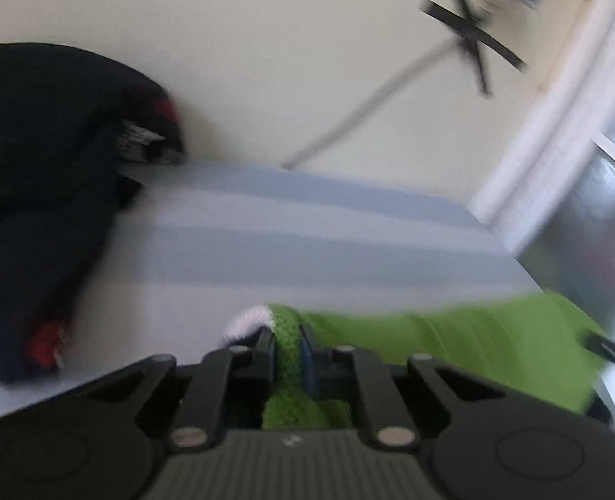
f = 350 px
[INFO] less depth (the spot at [147, 100] vs the navy garment at [1, 190]): navy garment at [1, 190]
[INFO] the pale blue-and-white striped bedsheet at [307, 247] depth from viewpoint (centimetres): 30
[INFO] farther object (the spot at [152, 372] | the spot at [497, 217]): spot at [497, 217]
